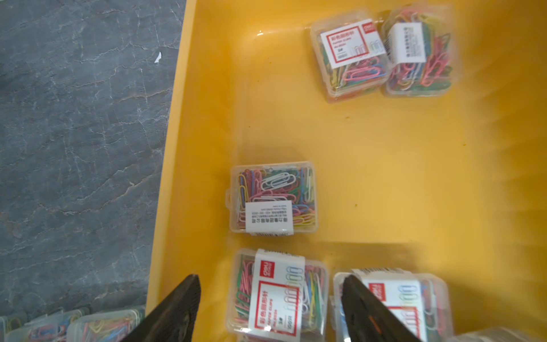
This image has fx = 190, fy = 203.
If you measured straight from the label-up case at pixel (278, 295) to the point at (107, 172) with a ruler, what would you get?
8.0 in
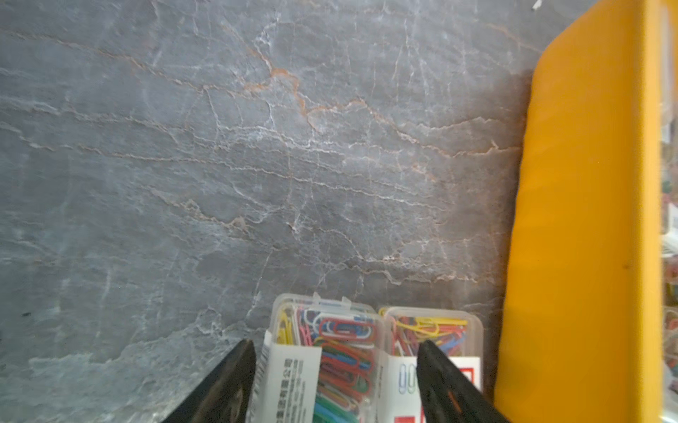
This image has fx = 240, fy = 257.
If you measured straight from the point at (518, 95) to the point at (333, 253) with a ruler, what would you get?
7.2 in
